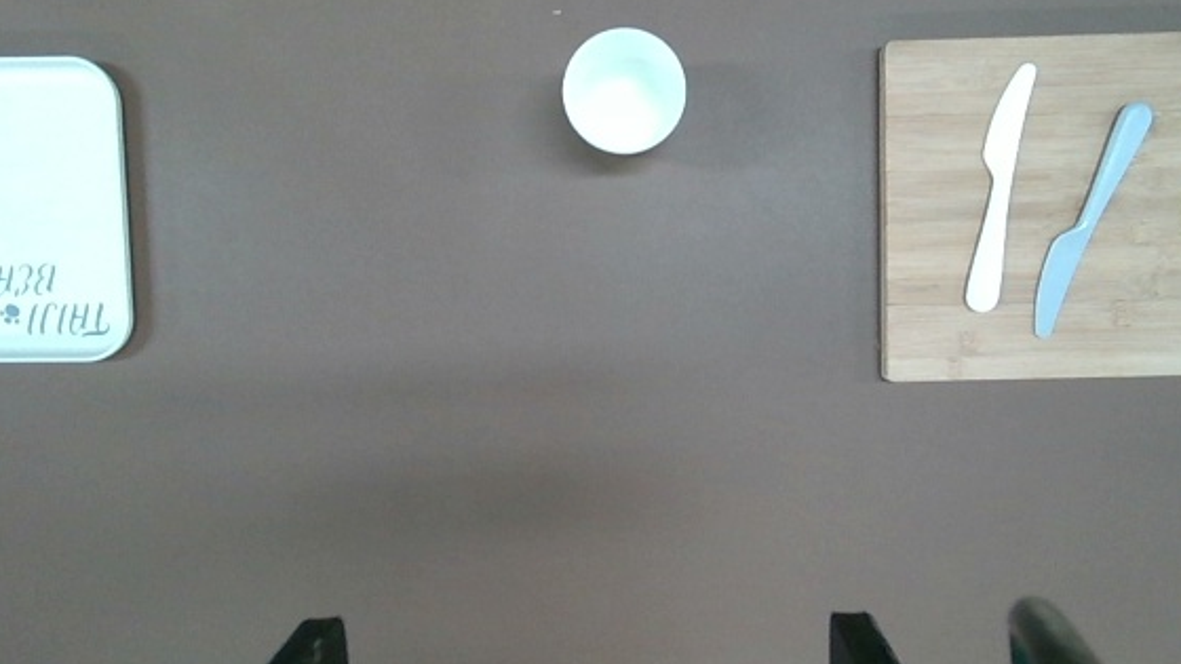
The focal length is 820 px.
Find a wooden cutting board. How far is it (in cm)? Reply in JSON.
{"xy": [1158, 306], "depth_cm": 57.1}
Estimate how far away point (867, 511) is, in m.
0.60
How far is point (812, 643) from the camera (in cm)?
60.9
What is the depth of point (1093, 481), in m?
0.59
